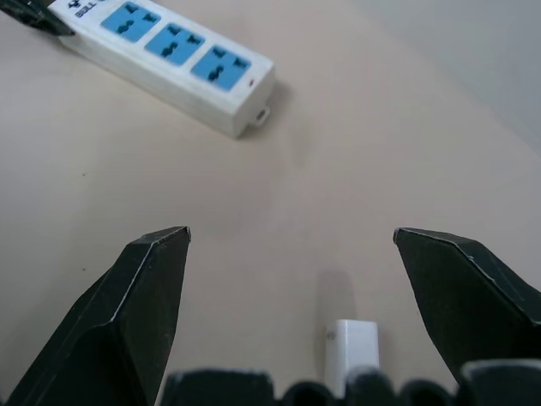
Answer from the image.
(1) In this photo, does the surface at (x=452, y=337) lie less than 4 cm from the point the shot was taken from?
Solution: no
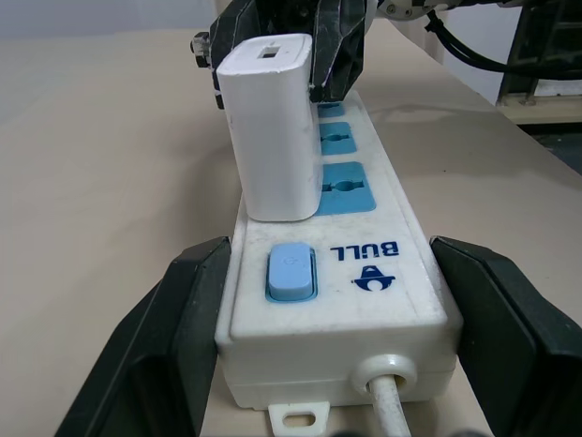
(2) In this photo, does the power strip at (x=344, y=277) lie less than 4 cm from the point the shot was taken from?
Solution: no
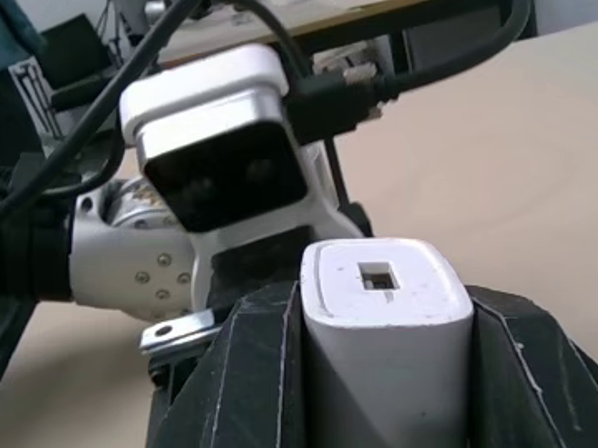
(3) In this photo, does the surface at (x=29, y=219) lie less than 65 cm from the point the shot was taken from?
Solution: yes
